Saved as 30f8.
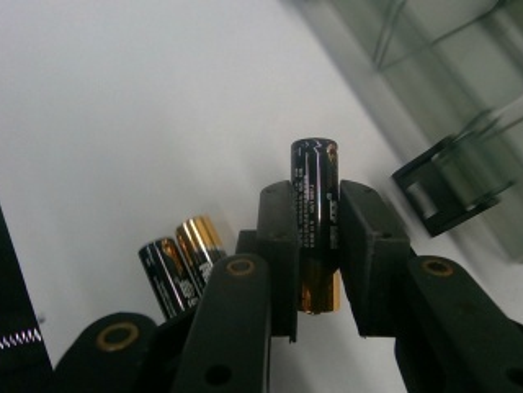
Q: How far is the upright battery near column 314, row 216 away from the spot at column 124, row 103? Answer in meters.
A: 0.111
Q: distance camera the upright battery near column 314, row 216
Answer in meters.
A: 0.096
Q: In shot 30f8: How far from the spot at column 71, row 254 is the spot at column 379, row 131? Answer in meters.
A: 0.137
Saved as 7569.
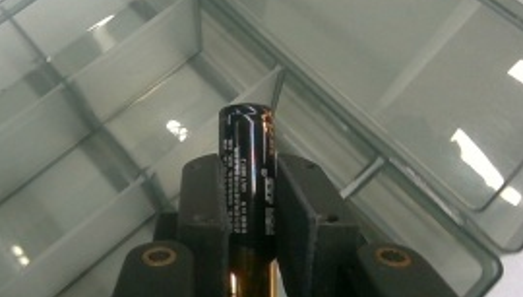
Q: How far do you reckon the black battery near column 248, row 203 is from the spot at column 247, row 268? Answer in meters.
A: 0.015
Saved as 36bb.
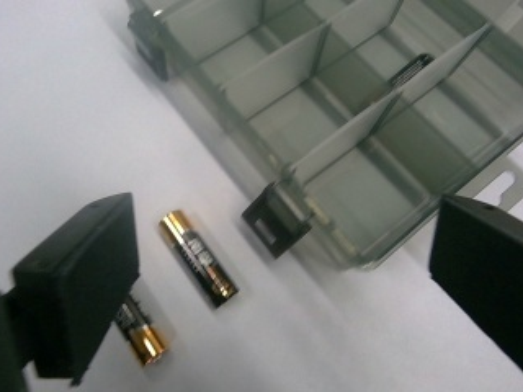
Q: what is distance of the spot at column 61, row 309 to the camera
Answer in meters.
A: 0.062
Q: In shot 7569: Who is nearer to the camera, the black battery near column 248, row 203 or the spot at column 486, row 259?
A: black battery near column 248, row 203
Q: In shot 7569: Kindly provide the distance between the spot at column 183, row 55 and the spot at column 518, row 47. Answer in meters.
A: 0.158
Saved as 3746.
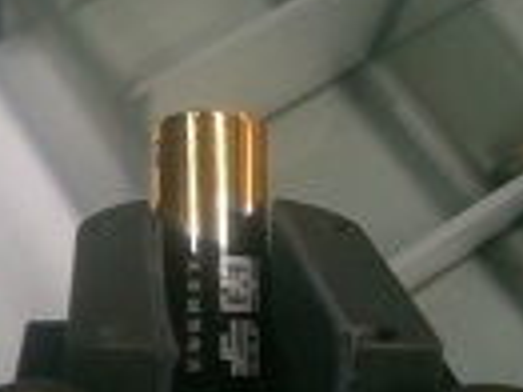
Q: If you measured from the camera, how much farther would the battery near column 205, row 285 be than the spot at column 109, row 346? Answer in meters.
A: 0.025
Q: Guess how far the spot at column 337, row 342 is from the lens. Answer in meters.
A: 0.076
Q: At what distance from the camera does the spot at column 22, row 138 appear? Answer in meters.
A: 0.187
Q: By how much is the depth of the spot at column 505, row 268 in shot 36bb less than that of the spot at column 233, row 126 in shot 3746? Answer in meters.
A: 0.032
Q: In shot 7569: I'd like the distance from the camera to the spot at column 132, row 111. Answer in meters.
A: 0.189
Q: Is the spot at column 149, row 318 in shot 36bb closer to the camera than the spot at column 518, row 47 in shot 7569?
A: yes
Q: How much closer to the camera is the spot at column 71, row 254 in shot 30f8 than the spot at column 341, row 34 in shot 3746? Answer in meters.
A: 0.031
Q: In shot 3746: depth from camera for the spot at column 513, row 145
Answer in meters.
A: 0.176
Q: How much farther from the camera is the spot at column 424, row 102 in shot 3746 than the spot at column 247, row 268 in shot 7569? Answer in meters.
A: 0.099
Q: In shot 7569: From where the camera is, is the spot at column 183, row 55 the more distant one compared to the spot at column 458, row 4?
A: no
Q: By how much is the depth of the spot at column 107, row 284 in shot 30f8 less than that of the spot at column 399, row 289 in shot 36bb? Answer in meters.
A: 0.030
